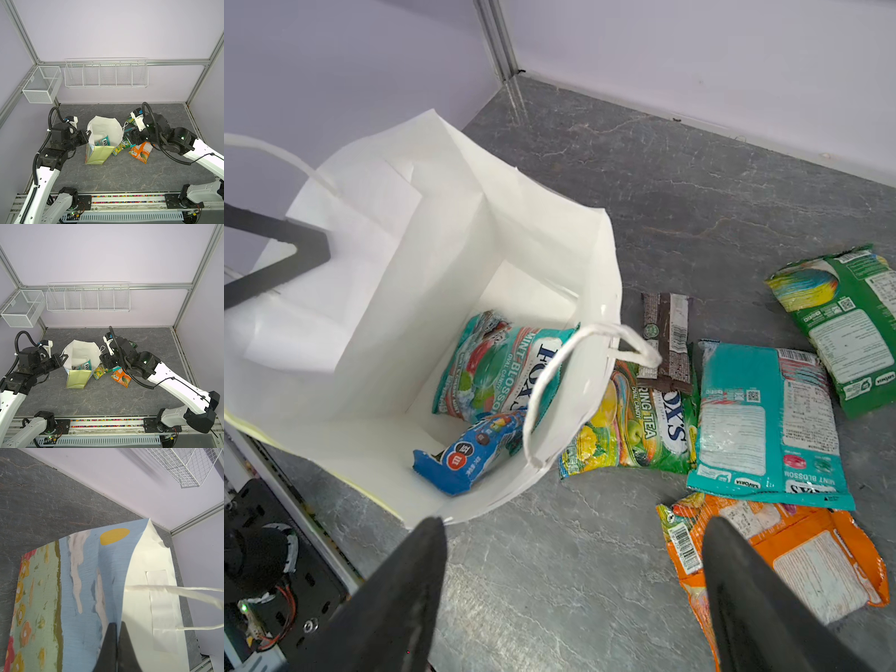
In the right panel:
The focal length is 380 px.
(1) side-to-side offset of the teal packet seen at column 768, row 419 from fingertips
[1] 0.19 m to the left [2] 0.19 m to the right
Solution: [2] 0.19 m to the right
(2) Estimate the distance from the fingertips to the yellow-green packet seen at column 634, row 424.
[1] 0.15 m [2] 0.29 m
Solution: [2] 0.29 m
(3) Estimate the sideways and vertical offset of the orange packet seen at column 785, row 558 from the gripper's line of sight.
[1] 0.18 m to the right, then 0.22 m down [2] 0.18 m to the left, then 0.22 m up [3] 0.18 m to the right, then 0.22 m up [4] 0.18 m to the left, then 0.22 m down
Solution: [1] 0.18 m to the right, then 0.22 m down
(4) Can you tell me the distance from the gripper's fingers to the green packet seen at column 867, row 325?
[1] 0.23 m [2] 0.75 m [3] 1.35 m [4] 0.41 m
Solution: [4] 0.41 m
(5) how far left or right do the fingers have to go to be in line with the dark brown bar seen at column 666, row 337
[1] 0.11 m to the right [2] 0.11 m to the left
Solution: [1] 0.11 m to the right
(6) how much further does the gripper need to advance to be level with the orange packet seen at column 785, row 558
[1] 0.54 m [2] 0.27 m [3] 0.13 m
Solution: [3] 0.13 m
(7) Where along the depth axis is the dark brown bar seen at column 666, row 337, counting from the camera?
[1] 0.27 m [2] 0.64 m [3] 0.18 m [4] 0.42 m
Solution: [4] 0.42 m
